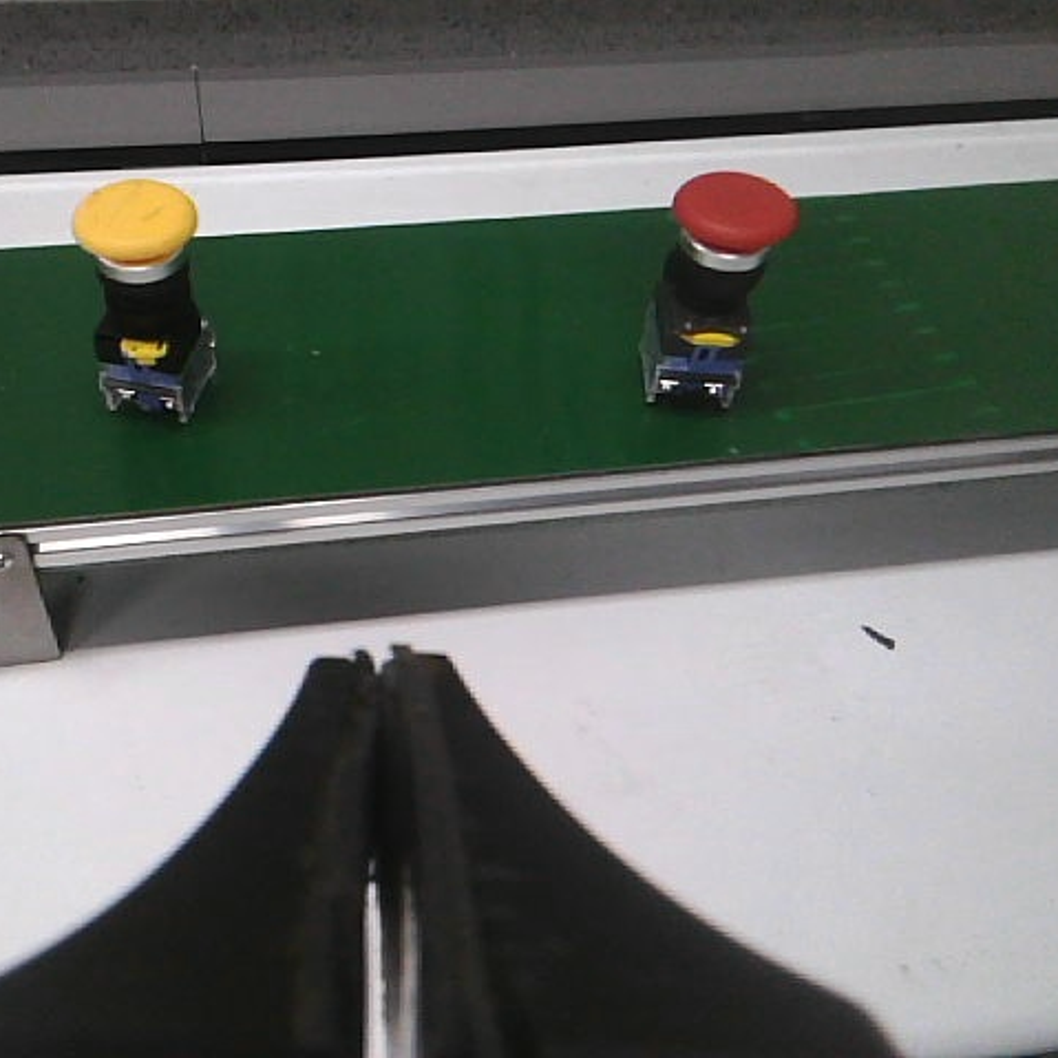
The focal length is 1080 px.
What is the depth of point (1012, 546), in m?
0.431
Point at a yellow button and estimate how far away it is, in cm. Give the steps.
Pixel: (133, 224)
Opposite edges: (73, 221), (195, 221)
Size in the image = 195 − 73 = 122 px
True size ≈ 3.6 cm
Depth = focal length × true size / size in the image = 1080 × 3.6 / 122 = 31.9 cm
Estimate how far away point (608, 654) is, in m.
0.392
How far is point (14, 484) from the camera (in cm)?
34.9
